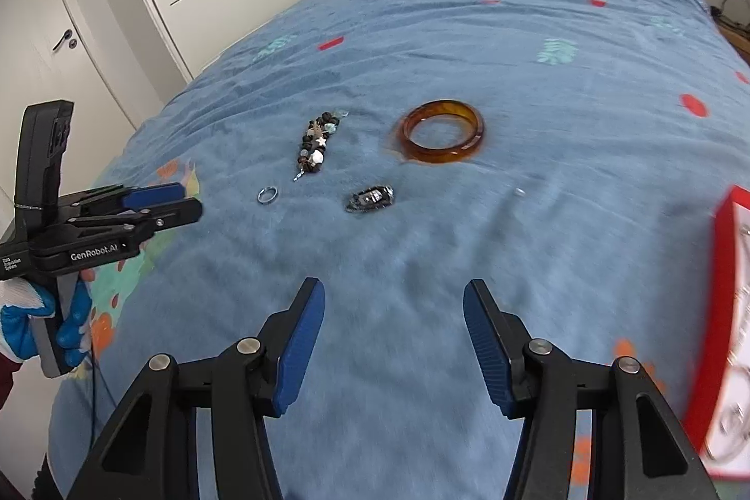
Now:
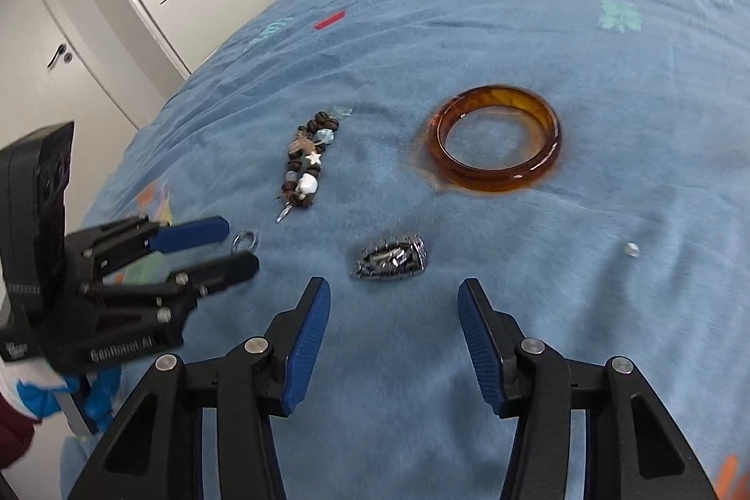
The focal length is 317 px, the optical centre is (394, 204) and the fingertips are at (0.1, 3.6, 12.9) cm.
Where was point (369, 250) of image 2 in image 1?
[357, 192]
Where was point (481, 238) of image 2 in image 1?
[426, 185]
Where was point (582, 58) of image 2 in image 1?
[512, 83]
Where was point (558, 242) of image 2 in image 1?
[472, 187]
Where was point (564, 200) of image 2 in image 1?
[480, 167]
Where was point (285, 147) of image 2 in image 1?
[299, 134]
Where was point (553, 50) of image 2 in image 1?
[492, 78]
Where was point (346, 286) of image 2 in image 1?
[341, 216]
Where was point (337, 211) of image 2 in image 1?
[337, 174]
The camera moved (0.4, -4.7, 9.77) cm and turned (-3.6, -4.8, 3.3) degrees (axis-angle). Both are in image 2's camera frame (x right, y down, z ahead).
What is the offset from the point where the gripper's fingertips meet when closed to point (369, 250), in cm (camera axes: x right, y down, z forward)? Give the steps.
Same point in image 1: (357, 192)
Lens distortion: small
Without the rotation = (357, 192) rotated by (3.6, 4.8, -3.3) degrees = (382, 174)
Shift in y = 174 − 250 = -76 px
Pixels from centre = 174 − 204 = -30 px
Depth = (focal length × move down − pixels from centre × move ahead) / shift = (317 × (-4.7) − (-30) × 9.77) / (-76) = (-1489.9 − (-293.1)) / (-76) = -1196.8 / (-76) = 15.7 cm
Right of the camera = (x − centre x) × depth / focal length = (369 − 394) × 15.7 / 317 = -1.2 cm
Down from the camera = (y − centre y) × depth / focal length = (250 − 204) × 15.7 / 317 = 2.3 cm
From the fingertips = (right, down, depth) − fingertips = (-1.2, 2.3, 15.7) − (0.1, 3.6, 12.9) = (-1.3, -1.3, 2.8) cm
Is that point where the fingertips would close? no
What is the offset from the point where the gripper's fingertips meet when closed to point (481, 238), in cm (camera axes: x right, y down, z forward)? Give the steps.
Same point in image 1: (426, 185)
Lens distortion: small
Without the rotation = (426, 185) rotated by (3.6, 4.8, -3.3) degrees = (452, 162)
Shift in y = 162 − 238 = -76 px
Pixels from centre = 162 − 204 = -42 px
Depth = (focal length × move down − pixels from centre × move ahead) / shift = (317 × (-4.7) − (-42) × 9.77) / (-76) = (-1489.9 − (-410.34)) / (-76) = -1079.56 / (-76) = 14.2 cm
Right of the camera ≈ 4.1 cm
Down from the camera ≈ 1.6 cm
From the fingertips = (right, down, depth) − fingertips = (4.1, 1.6, 14.2) − (0.1, 3.6, 12.9) = (4.0, -2.0, 1.3) cm
Is that point where the fingertips would close? no
